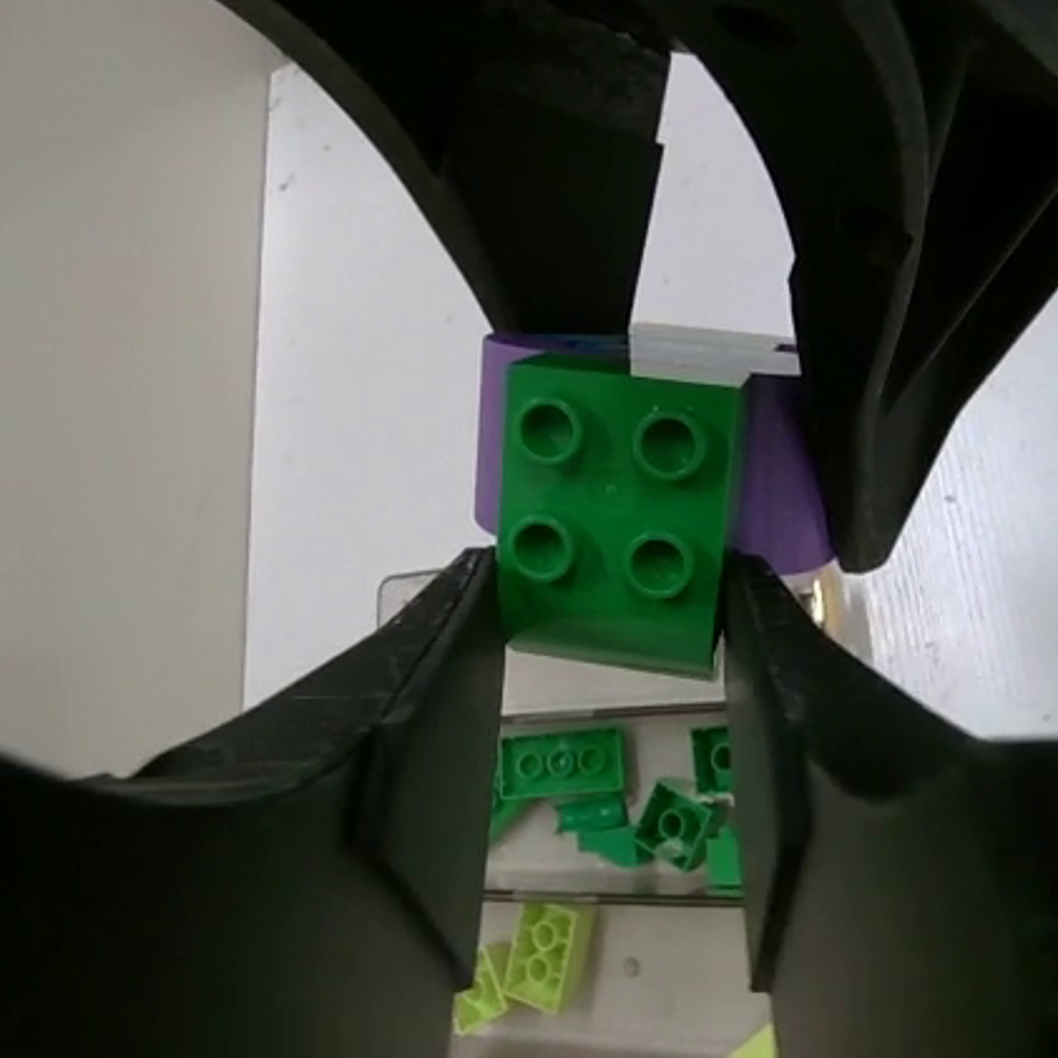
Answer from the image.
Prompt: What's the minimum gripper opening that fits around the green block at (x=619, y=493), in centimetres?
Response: The breadth of the green block at (x=619, y=493) is about 3.1 centimetres.

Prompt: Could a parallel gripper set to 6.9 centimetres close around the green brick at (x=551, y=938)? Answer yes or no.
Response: Yes.

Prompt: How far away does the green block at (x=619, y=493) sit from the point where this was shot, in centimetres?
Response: In this image, the depth of the green block at (x=619, y=493) is roughly 13.2 centimetres.

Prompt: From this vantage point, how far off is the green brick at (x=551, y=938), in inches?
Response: The camera sees the green brick at (x=551, y=938) at a depth of 18.6 inches.

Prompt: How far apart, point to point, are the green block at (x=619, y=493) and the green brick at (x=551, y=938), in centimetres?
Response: The vector from the green block at (x=619, y=493) to the green brick at (x=551, y=938) has a length of 41.0 centimetres.

